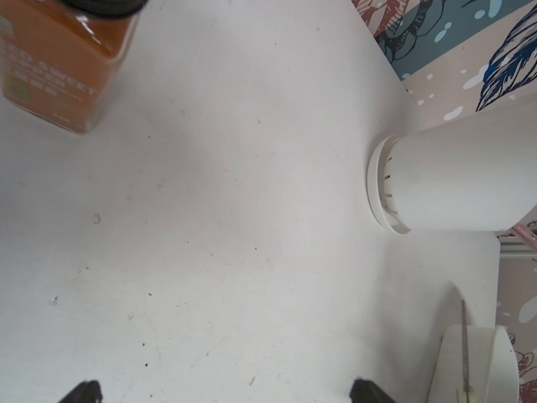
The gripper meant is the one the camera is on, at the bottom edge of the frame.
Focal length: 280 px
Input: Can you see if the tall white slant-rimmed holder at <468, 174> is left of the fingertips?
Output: no
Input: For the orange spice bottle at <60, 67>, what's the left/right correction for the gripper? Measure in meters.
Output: left 0.064 meters
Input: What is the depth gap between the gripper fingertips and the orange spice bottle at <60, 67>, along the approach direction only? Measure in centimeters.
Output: about 5.8 centimeters
